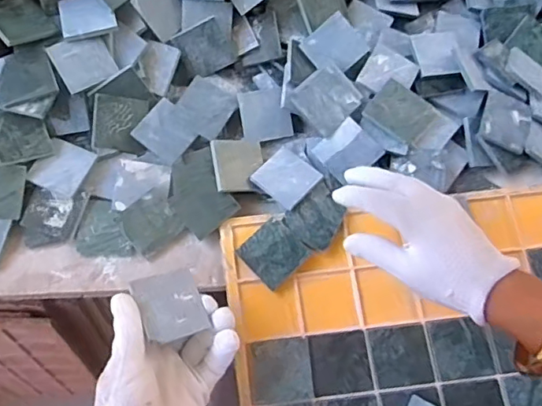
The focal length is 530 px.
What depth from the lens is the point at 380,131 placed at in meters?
0.49

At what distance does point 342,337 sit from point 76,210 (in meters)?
0.27

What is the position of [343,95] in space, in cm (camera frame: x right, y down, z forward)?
(6.8, -10.1, 49.8)

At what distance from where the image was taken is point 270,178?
48.3 cm

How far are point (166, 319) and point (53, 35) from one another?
0.962 ft

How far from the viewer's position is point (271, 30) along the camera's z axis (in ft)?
1.74

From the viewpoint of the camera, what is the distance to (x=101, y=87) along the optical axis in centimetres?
48.2

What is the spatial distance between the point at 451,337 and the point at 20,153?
0.41 metres

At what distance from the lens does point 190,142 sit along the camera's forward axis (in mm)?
498

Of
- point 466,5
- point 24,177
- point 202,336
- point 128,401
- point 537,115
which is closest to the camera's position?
point 128,401

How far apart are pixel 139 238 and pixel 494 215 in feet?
1.08

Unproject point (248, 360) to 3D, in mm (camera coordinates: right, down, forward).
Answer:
(-19, 132, 440)

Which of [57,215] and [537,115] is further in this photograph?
[537,115]

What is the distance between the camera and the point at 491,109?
0.51m

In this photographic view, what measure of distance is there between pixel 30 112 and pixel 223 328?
0.871 feet

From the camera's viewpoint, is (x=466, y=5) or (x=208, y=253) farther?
(x=466, y=5)

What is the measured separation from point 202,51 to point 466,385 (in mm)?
386

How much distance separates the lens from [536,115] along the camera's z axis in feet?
1.73

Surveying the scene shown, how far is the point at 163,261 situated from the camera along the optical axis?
479 millimetres

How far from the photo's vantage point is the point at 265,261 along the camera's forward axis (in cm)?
46.2

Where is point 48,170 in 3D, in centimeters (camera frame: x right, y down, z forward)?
(-20.7, -3.0, 47.9)

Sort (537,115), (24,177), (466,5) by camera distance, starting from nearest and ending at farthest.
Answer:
(24,177)
(537,115)
(466,5)

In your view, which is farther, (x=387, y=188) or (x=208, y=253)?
(x=208, y=253)
